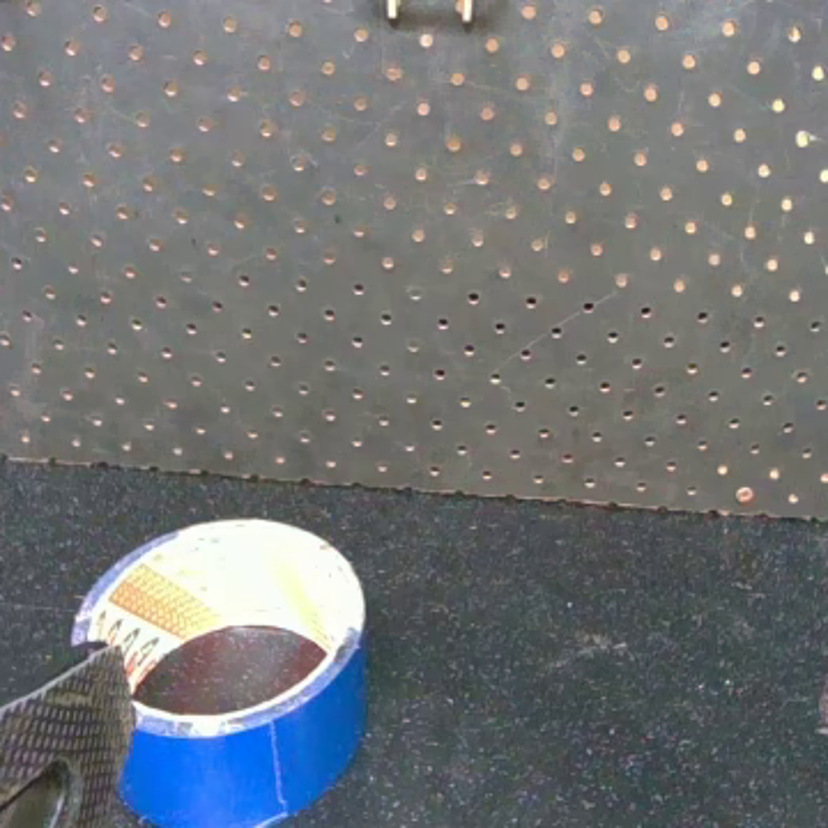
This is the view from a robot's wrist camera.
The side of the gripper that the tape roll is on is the left.
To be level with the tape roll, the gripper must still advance 6.5 cm.
